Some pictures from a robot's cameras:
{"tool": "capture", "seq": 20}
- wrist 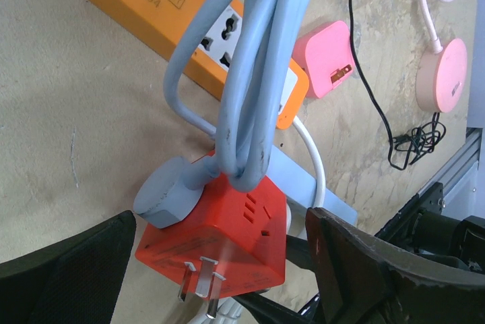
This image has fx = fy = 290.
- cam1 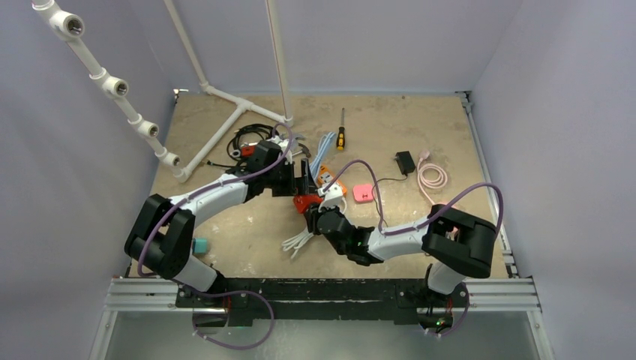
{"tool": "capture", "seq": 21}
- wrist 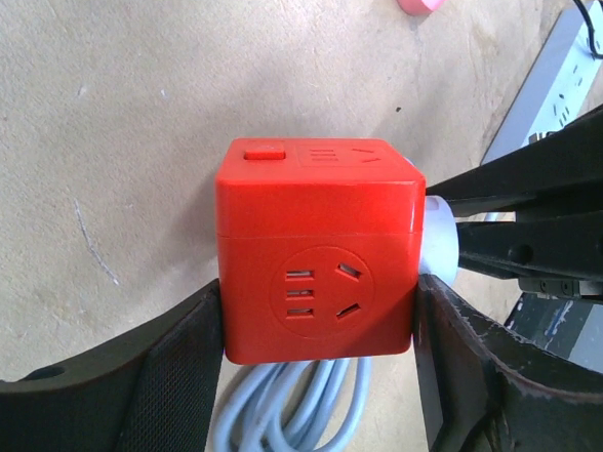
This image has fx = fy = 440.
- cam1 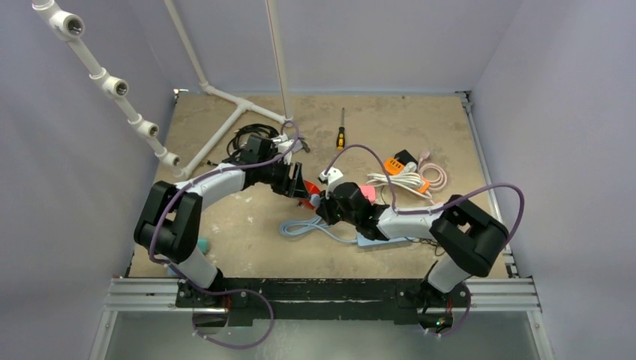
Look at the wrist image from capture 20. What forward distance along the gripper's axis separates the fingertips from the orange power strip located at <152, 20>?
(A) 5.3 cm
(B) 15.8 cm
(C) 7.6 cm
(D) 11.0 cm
C
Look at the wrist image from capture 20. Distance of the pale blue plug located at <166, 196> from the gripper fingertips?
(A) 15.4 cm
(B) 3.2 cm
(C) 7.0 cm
B
